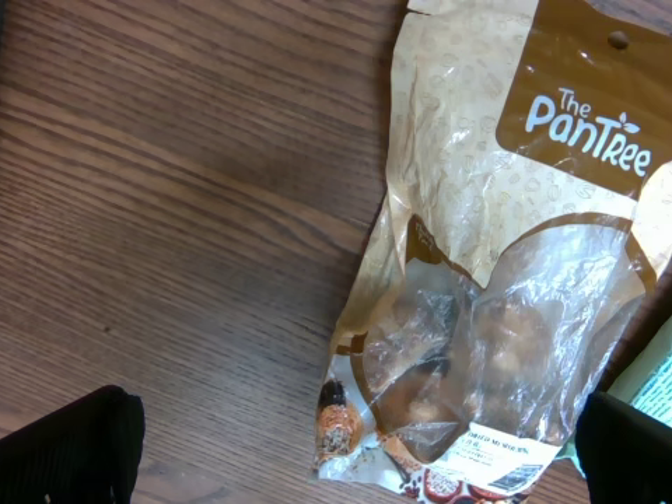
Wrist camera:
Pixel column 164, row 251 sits 22.0 centimetres from the camera.
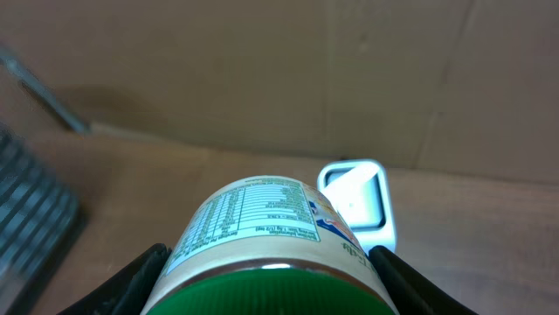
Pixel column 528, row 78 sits 31.6 centimetres from the camera.
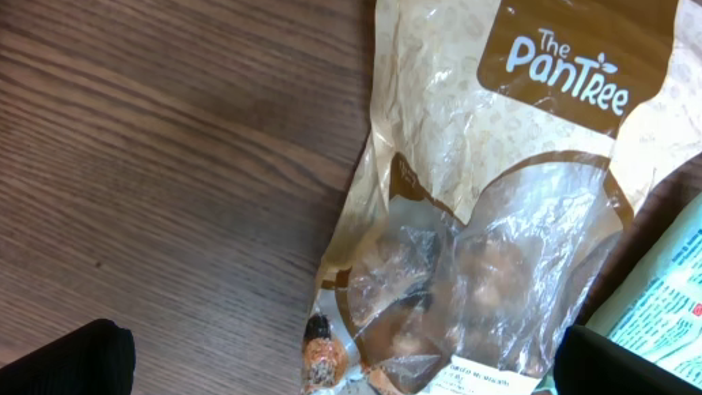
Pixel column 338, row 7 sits 19.0 centimetres from the camera.
